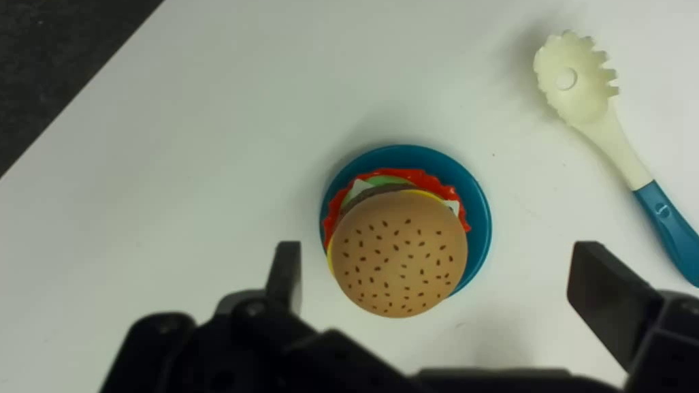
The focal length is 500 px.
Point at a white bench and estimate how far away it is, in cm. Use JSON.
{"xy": [184, 152], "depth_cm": 31.2}
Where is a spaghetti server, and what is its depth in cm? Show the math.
Location: (616, 150)
Edge pixels: (553, 34), (680, 273)
Size in pixels = sqrt((680 - 553)^2 + (273 - 34)^2) = 271 px
Real size: about 14.9 cm
Distance = focal length * real size / size in pixels = 500 * 14.9 / 271 = 27.5 cm
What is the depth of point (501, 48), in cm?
27.1
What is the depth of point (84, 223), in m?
0.334
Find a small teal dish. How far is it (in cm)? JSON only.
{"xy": [480, 223], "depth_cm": 28.3}
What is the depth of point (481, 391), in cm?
9.1
